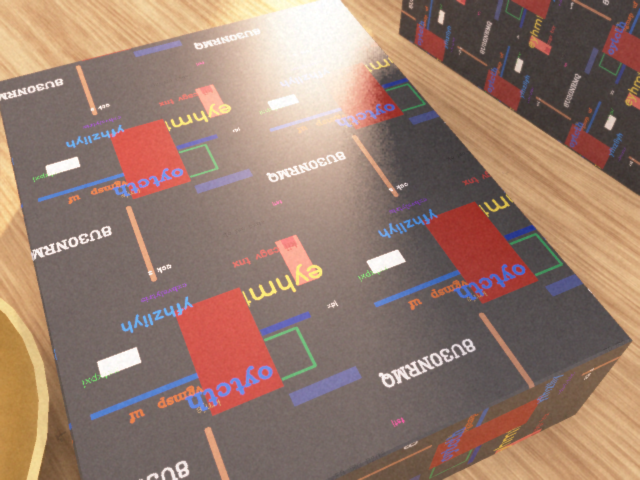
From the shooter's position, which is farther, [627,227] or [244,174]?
[627,227]

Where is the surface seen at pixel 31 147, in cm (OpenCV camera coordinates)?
(-11.3, -3.6, 25.0)

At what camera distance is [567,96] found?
1.038ft

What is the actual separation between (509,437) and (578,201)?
5.41 inches

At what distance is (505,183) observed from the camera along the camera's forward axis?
318 millimetres

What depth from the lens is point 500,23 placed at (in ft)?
1.07

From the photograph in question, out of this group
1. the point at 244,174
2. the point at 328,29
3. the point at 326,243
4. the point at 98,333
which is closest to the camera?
the point at 98,333

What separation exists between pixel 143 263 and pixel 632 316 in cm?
20.1

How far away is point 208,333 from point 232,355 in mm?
11

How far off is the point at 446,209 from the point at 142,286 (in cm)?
10.9

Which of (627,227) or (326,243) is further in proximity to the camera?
(627,227)

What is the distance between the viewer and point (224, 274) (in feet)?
0.70

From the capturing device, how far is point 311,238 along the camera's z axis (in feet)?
0.73

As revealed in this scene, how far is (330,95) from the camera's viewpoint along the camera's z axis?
27.0 centimetres

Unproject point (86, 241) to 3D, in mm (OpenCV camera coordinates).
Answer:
(-81, 1, 221)

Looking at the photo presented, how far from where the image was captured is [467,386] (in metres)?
0.19

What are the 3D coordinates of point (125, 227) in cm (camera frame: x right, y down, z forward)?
(-6.9, -0.4, 22.5)

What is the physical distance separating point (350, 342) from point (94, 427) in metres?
0.08

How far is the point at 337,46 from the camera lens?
0.29 meters

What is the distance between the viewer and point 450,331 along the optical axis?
199 millimetres

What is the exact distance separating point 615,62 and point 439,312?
0.16 meters

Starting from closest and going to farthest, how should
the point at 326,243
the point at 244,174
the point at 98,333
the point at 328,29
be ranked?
the point at 98,333 → the point at 326,243 → the point at 244,174 → the point at 328,29

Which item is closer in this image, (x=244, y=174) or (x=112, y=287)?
(x=112, y=287)
